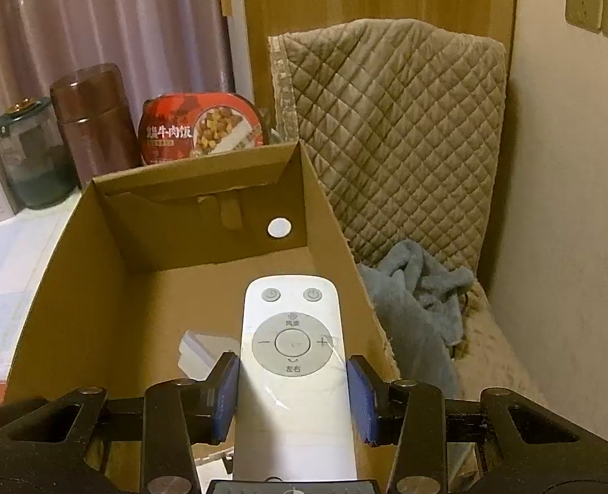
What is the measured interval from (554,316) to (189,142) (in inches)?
28.86

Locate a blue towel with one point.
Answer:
(418, 290)

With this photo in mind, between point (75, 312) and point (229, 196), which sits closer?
point (75, 312)

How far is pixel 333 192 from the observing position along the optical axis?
2.312 ft

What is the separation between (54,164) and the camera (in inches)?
22.71

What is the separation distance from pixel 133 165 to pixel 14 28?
1090 millimetres

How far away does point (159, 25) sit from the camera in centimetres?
123.4

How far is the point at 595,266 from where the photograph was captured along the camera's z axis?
60.3cm

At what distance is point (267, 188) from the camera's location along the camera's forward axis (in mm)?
419

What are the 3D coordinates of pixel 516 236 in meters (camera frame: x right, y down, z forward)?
(0.455, -0.025, 0.828)

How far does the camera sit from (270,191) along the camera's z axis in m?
0.423

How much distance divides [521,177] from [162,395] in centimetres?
85.8

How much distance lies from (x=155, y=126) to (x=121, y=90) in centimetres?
7.8

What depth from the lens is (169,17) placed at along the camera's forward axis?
125.0 centimetres

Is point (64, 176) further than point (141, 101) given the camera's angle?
No

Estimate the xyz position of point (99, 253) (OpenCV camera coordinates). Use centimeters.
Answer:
(-19.5, 0.5, 37.4)

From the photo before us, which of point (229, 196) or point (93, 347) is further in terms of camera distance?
point (229, 196)

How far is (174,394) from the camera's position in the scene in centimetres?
8.7

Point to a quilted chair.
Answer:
(397, 109)

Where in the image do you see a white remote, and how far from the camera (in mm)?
[291, 341], 147 mm
